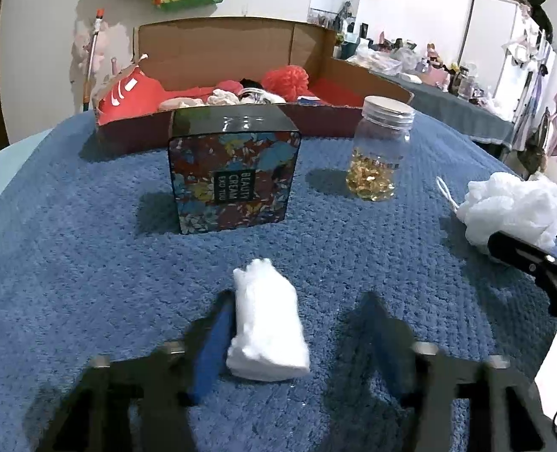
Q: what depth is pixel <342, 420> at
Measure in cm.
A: 7.9 centimetres.
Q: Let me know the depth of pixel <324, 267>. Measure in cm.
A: 14.1 centimetres.
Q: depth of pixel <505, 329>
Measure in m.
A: 0.107 metres.
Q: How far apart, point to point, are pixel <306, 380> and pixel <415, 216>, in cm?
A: 15.4 centimetres.
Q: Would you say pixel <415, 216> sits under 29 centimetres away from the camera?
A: Yes.
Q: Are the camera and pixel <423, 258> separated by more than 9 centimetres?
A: Yes.
